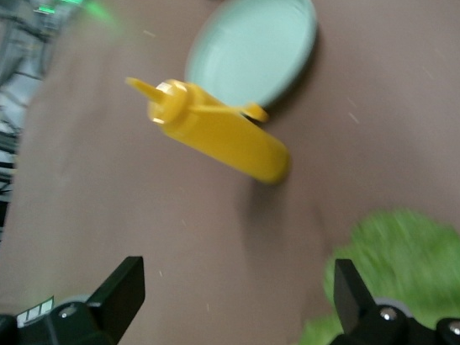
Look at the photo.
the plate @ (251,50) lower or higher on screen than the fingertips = higher
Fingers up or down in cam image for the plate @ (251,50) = up
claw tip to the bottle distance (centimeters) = 12
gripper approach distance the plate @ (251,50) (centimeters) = 30
